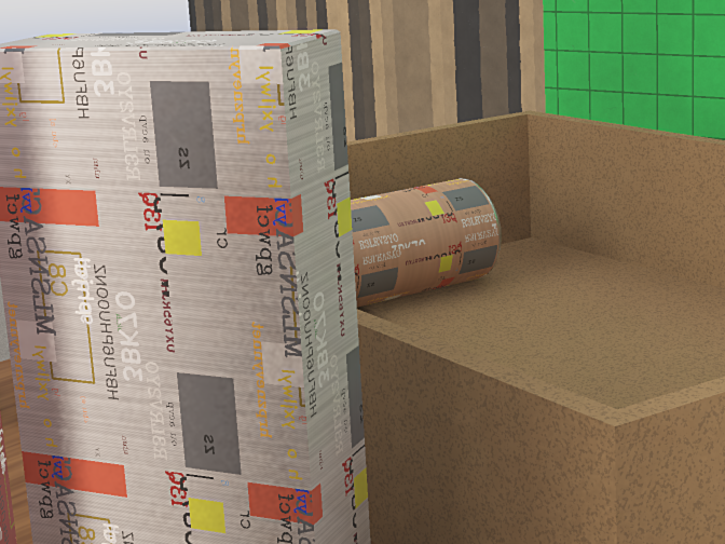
Distance from camera to the surface at (x=234, y=463): does it exceed 0.3 m?
1) Yes
2) No
1
What's farther from the viewpoint: the surface at (x=469, y=297) or the surface at (x=0, y=171)?
1) the surface at (x=0, y=171)
2) the surface at (x=469, y=297)
2
Is the distance from the camera to the surface at (x=538, y=203) greater than the distance to the surface at (x=29, y=213)?
1) No
2) Yes
2
Which of these two is further from the camera: the surface at (x=439, y=264), the surface at (x=327, y=540)?
1) the surface at (x=327, y=540)
2) the surface at (x=439, y=264)
2
